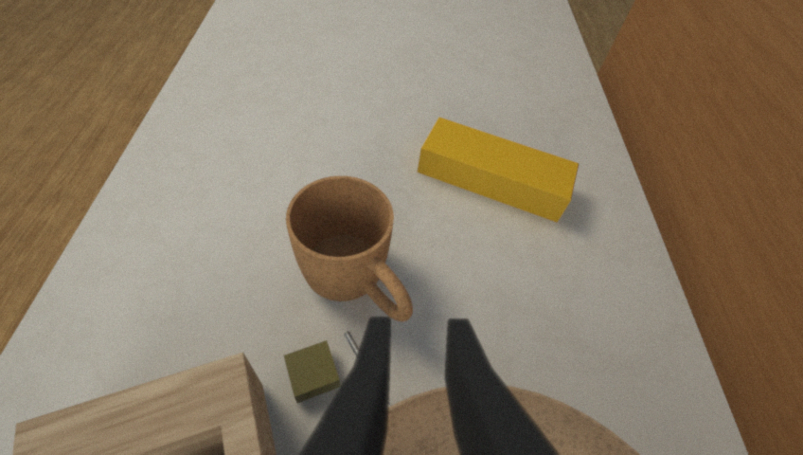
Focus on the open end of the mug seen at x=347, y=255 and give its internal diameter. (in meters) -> 0.07 m
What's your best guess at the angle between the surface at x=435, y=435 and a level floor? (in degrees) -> 48 deg
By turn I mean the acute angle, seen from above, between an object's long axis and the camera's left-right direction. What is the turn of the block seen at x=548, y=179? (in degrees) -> 22 deg
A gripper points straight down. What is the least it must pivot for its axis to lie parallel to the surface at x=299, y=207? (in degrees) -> 1 deg
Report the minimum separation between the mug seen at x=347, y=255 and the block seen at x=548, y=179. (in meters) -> 0.09 m
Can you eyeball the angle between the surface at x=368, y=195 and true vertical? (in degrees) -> 1 deg
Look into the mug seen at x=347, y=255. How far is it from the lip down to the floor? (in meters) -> 0.07 m
